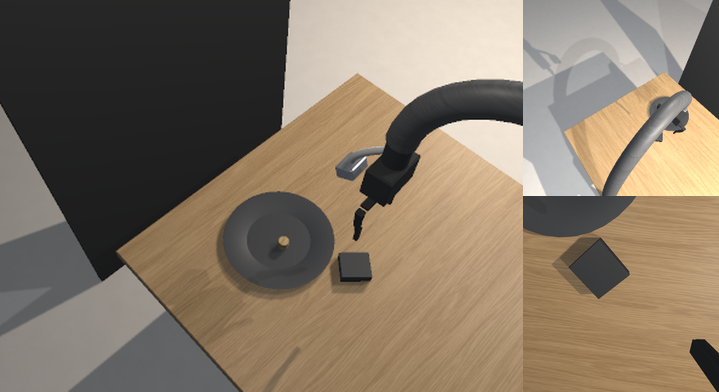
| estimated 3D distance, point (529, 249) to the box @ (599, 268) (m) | 0.114 |
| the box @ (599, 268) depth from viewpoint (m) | 0.250 |
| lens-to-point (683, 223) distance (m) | 0.250 |
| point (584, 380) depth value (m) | 0.366 |
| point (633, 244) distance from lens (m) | 0.260 |
